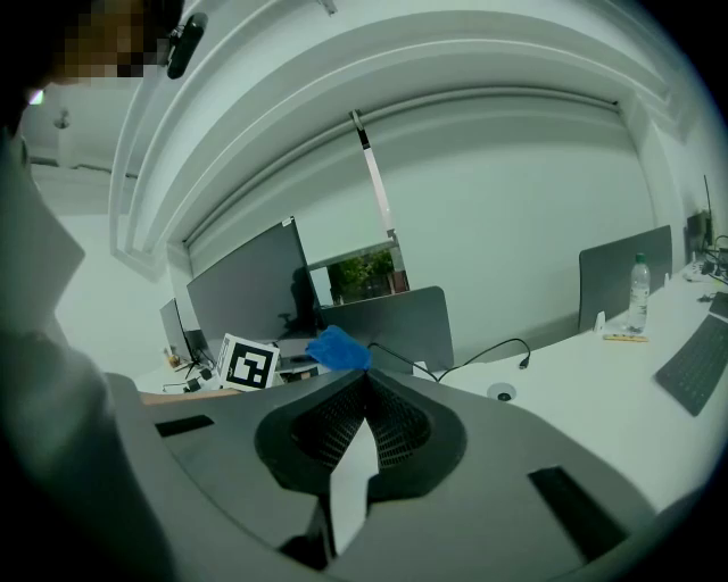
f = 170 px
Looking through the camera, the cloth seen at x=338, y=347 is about 27.5 cm away.
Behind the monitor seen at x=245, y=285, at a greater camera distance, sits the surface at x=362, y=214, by 32.7 cm.
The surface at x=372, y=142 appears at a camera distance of 63.5 cm.
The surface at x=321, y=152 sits 70.9 cm from the camera.
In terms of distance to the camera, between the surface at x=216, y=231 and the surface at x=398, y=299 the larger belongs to the surface at x=216, y=231.
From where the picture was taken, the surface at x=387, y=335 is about 44.9 cm away.
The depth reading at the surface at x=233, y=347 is 18.1 cm.
